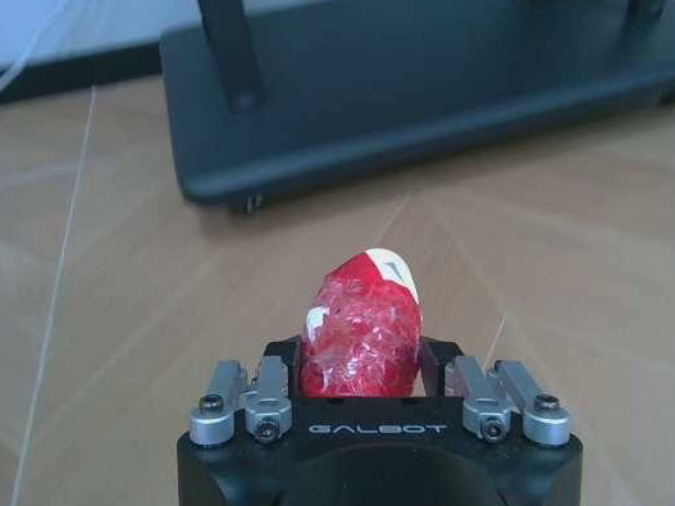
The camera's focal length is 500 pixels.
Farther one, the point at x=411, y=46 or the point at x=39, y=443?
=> the point at x=411, y=46
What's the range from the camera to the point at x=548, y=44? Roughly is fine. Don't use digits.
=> sixty-one centimetres
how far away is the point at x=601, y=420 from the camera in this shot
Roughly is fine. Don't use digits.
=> thirty-six centimetres
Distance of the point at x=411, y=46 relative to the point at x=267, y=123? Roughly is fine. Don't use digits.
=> twenty-four centimetres
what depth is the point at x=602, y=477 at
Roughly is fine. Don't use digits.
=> thirty-three centimetres
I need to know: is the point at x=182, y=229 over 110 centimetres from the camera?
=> nope
